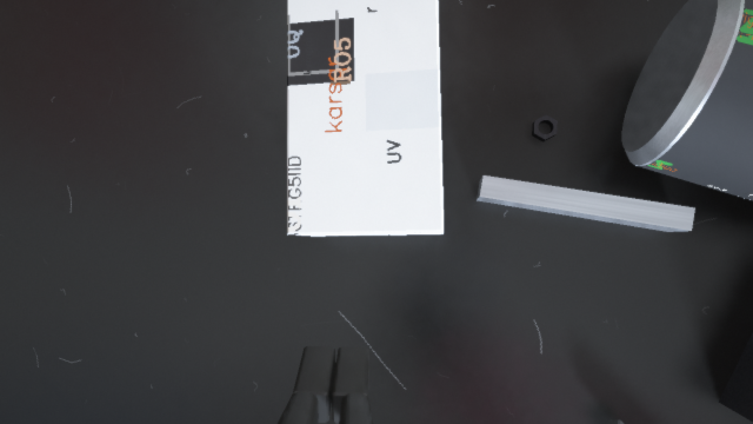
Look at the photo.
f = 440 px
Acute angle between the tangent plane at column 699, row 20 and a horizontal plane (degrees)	90
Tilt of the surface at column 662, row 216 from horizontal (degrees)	0
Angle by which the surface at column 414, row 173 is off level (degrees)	0
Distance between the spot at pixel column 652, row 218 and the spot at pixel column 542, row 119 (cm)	5.9
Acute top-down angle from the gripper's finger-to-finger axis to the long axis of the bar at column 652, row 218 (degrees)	9
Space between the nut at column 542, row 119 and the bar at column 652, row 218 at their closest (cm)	2.2
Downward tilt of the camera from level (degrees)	81
